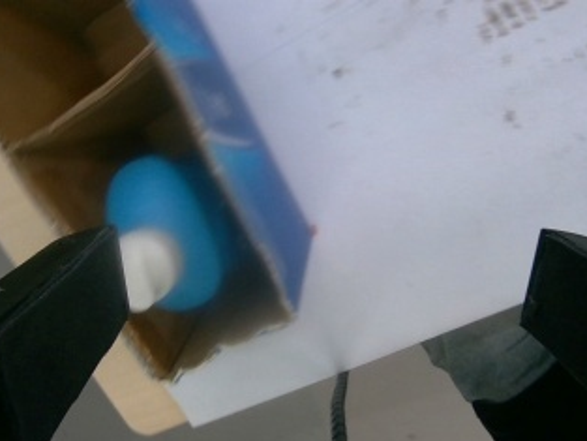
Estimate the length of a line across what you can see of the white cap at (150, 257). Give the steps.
Physical span ≈ 3.2 cm
Endpoints: (146, 230), (158, 298)
Apparent span = √((158 - 146)² + (298 - 230)²) = 69 px
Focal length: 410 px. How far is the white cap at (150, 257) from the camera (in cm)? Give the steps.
Depth = focal length · physical span / apparent span = 410 · 3.2 / 69 = 19.0 cm
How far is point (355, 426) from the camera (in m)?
1.196
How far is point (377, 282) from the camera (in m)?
0.374
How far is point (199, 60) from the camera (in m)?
0.250
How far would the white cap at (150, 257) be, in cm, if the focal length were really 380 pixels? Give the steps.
Depth = focal length · physical span / apparent span = 380 · 3.2 / 69 = 17.6 cm
